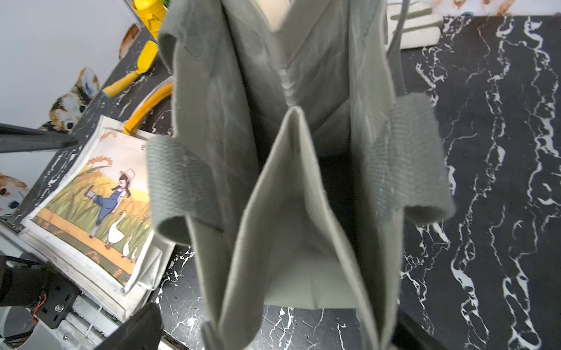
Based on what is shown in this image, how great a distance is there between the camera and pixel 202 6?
144 mm

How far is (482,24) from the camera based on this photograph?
1.478ft

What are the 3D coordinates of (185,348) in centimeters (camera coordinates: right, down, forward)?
(-14.8, 25.2, 32.5)

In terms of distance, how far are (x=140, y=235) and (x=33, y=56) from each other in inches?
23.36

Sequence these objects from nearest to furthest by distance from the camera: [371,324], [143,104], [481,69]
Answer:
[371,324]
[481,69]
[143,104]

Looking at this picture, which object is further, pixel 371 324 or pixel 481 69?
pixel 481 69

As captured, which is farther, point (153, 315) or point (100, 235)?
point (100, 235)

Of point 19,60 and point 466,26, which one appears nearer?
point 466,26

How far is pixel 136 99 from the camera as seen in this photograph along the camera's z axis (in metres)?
0.60

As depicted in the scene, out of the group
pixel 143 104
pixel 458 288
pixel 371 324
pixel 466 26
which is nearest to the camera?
pixel 371 324

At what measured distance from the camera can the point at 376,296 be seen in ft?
0.26

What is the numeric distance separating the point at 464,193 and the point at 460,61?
0.24m

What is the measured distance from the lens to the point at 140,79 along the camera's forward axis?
0.63m

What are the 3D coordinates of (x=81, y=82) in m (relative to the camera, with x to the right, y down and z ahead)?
(-0.614, -0.266, 0.669)

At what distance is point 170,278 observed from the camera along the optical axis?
0.38 m

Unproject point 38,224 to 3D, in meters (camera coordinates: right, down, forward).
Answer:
(-0.493, 0.094, 0.424)

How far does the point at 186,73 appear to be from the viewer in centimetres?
12.6

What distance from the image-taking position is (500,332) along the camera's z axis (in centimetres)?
26.7

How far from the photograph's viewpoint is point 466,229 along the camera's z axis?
0.32 meters

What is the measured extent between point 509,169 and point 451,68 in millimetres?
193

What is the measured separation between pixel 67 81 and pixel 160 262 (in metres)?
0.64

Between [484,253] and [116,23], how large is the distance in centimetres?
107.1

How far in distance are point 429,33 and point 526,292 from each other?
429 millimetres
